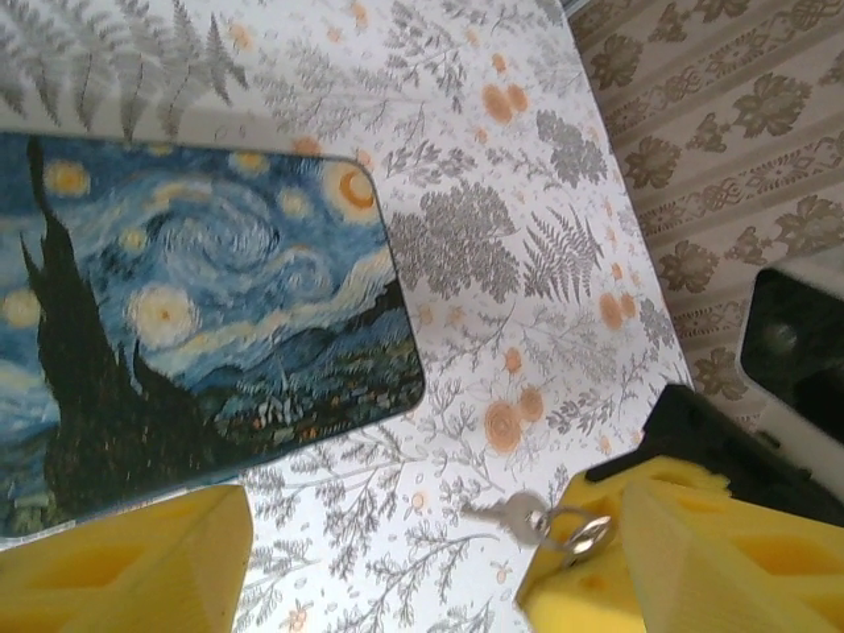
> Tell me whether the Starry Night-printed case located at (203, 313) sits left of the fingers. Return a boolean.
true
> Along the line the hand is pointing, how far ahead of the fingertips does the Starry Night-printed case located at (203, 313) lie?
around 10.4 centimeters
